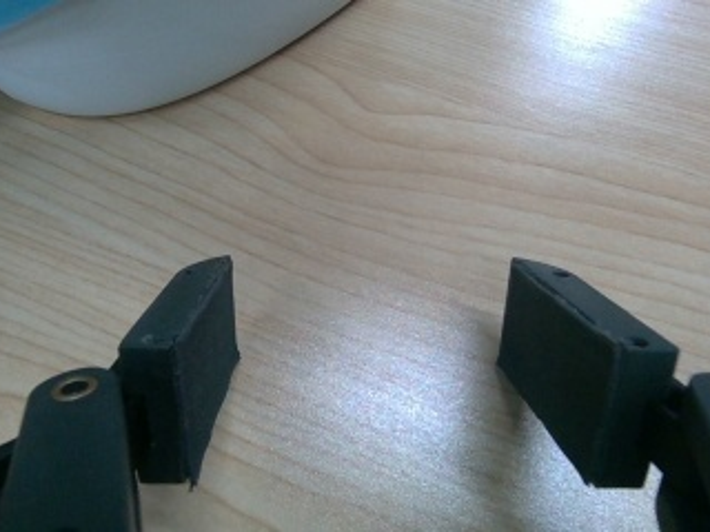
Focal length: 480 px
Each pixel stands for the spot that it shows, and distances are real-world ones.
A straight line from the spot at pixel column 644, row 331 to the spot at pixel column 96, row 100 would be 139 mm long.
The camera sees the spot at pixel column 633, row 142 at a depth of 145 mm.
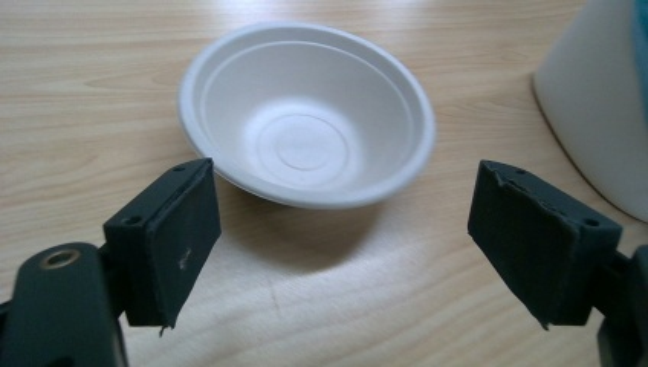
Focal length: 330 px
A straight line from the spot at pixel column 255, row 146 to the spot at pixel column 268, row 317 would be 98 mm long.
The camera sees the spot at pixel column 135, row 170 at a depth of 183 mm.
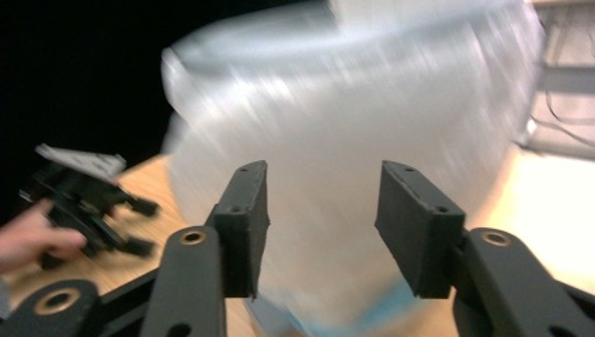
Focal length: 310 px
A straight line from the spot at pixel column 31, row 129 to the spot at pixel column 479, row 96 would be 1221 mm long.
The camera sees the spot at pixel column 146, row 136 at a depth of 1206 mm.
